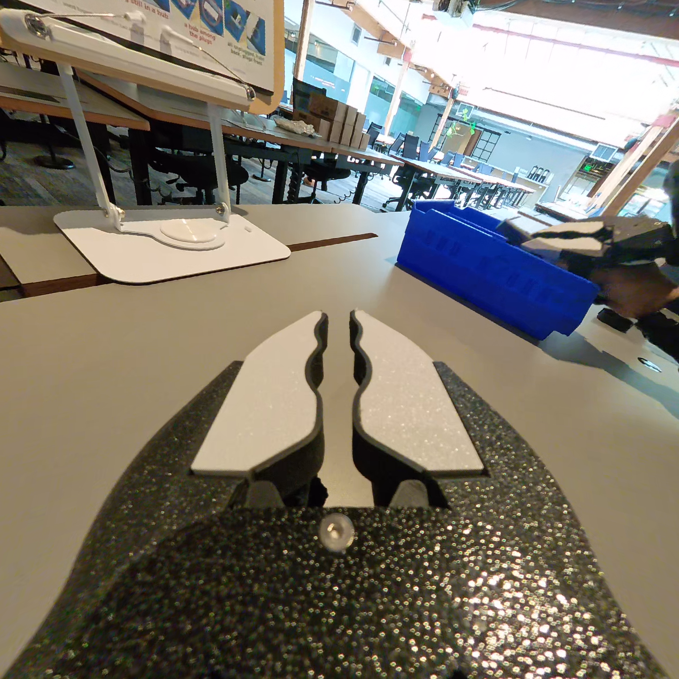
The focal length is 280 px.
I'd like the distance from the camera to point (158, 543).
approximately 51mm
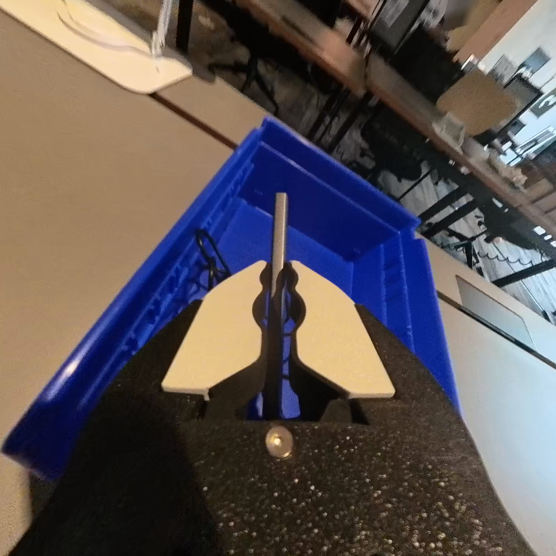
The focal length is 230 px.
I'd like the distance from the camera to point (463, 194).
approximately 1807mm
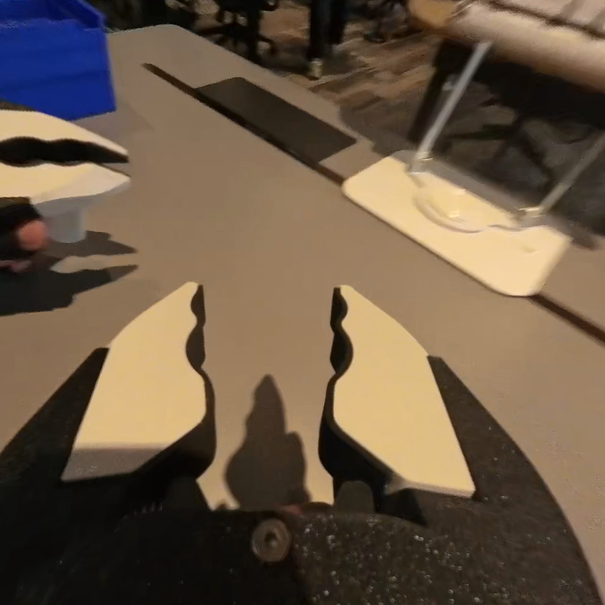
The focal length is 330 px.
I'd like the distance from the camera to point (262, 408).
approximately 229mm
